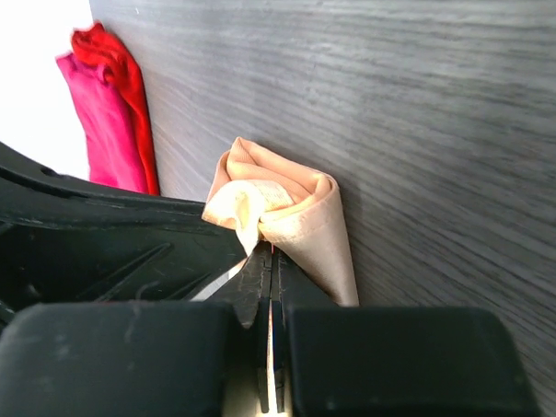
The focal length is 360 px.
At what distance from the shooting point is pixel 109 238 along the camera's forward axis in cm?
12.5

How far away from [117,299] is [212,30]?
12.7cm

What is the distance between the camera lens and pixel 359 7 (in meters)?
0.09

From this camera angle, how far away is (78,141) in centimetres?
55.2

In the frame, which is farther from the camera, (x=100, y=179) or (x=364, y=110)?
(x=100, y=179)

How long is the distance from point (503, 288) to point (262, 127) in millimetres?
106

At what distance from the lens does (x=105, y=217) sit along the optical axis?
12.2 centimetres

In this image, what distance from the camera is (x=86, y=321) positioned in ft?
0.11

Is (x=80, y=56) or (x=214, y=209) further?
(x=80, y=56)

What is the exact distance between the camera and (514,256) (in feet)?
0.24

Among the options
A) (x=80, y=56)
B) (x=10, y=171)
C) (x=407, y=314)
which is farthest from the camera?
(x=80, y=56)

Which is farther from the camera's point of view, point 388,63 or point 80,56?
point 80,56

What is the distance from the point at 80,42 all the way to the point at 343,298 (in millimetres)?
401

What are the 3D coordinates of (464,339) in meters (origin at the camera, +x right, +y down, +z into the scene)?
(0.017, 0.012, 0.032)

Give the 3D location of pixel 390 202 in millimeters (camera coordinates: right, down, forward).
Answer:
(31, -2, 100)

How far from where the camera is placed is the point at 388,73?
0.09 meters

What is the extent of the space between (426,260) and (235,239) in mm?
73

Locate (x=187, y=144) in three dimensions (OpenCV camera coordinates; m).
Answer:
(-0.062, -0.043, 0.246)

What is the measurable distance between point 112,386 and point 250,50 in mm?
139

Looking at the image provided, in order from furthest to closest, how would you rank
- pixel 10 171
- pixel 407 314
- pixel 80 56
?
pixel 80 56 > pixel 10 171 > pixel 407 314

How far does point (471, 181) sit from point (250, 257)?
73mm

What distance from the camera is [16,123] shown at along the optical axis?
500mm

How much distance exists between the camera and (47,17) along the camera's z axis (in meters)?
0.47
